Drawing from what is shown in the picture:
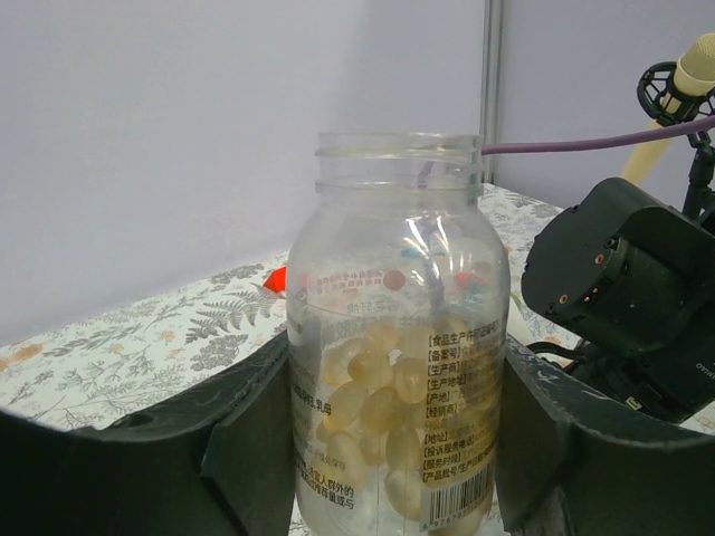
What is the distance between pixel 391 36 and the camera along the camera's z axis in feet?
2.57

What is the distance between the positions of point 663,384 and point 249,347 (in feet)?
1.50

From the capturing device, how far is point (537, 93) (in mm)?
863

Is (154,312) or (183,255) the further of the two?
(183,255)

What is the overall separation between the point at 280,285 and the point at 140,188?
0.729 ft

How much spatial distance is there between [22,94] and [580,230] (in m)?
0.61

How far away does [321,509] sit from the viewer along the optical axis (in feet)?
0.35

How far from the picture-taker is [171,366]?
1.846 ft

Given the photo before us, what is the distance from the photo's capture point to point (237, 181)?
0.73 metres

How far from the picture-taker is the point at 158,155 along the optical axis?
0.66 meters

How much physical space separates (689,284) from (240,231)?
2.164 ft

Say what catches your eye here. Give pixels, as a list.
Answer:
- open clear bottle (397,279)

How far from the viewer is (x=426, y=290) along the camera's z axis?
0.295 feet

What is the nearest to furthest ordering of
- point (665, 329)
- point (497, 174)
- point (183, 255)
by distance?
point (665, 329), point (183, 255), point (497, 174)

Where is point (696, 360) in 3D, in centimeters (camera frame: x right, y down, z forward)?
(15.7, 4.3, 20.6)

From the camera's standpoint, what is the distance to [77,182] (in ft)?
2.03

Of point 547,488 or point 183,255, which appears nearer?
point 547,488

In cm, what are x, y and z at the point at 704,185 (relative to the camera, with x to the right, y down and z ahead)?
(38.0, -9.0, 49.0)
